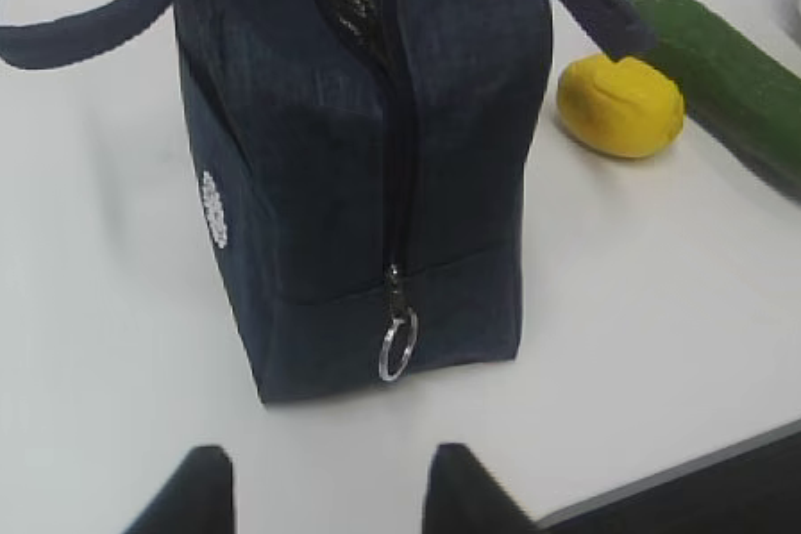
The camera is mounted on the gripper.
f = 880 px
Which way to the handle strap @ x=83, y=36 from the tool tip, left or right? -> Left.
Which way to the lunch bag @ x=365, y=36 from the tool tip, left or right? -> Right.
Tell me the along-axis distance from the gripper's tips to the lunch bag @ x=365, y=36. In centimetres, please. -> 16.0 centimetres.
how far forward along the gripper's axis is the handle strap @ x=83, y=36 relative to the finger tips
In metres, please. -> 0.172 metres.
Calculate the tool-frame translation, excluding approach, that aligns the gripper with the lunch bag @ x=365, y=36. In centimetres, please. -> Right 1.2 centimetres and up 4.6 centimetres.
